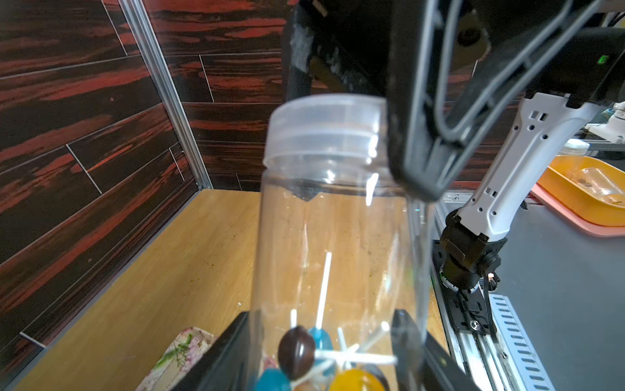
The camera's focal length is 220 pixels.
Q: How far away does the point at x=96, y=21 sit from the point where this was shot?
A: 456 mm
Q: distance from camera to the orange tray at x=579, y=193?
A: 543 mm
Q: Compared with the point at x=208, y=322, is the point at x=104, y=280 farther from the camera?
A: Yes
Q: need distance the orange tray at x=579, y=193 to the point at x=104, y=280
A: 1142 mm
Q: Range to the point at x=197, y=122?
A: 673 mm
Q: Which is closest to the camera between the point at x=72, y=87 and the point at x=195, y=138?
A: The point at x=72, y=87
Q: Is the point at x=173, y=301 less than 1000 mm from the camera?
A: Yes
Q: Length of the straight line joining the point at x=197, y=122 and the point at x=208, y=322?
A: 536 mm
